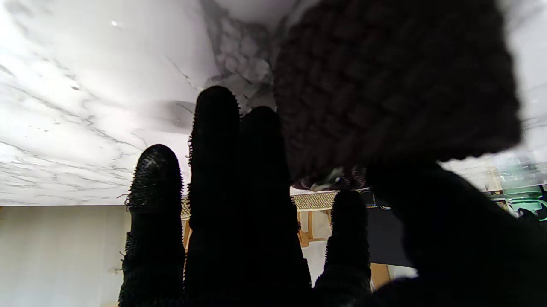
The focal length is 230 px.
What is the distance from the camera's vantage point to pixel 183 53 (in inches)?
2.86

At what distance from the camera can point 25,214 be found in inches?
16.67

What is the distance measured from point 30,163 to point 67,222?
0.370 m

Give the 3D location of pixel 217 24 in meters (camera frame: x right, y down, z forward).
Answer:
(-0.014, -0.036, 0.063)

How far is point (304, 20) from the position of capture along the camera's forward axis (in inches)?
2.48

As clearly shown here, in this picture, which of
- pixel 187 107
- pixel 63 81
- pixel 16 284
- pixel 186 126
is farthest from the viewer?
pixel 16 284

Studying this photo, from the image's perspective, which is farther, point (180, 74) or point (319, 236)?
point (319, 236)

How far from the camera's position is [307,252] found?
0.733 metres

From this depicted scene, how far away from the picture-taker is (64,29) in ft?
0.199

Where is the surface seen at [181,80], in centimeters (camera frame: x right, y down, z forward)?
(-3.2, -2.8, 8.6)

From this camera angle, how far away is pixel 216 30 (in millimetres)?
65

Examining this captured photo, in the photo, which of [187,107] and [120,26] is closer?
[120,26]

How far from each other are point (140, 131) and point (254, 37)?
91mm

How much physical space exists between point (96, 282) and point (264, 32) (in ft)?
1.773

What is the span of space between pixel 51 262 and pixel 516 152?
27.04 inches

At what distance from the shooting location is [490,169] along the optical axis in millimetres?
318

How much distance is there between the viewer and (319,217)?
0.819 m

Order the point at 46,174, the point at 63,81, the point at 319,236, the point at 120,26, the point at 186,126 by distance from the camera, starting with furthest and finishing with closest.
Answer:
the point at 319,236
the point at 46,174
the point at 186,126
the point at 63,81
the point at 120,26

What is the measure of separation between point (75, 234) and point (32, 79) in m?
0.488

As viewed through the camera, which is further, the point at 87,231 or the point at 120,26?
the point at 87,231

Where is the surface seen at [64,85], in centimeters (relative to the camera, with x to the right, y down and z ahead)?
(-7.4, -2.6, 8.4)

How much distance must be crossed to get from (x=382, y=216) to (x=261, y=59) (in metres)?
0.479

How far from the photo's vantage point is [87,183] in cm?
24.2
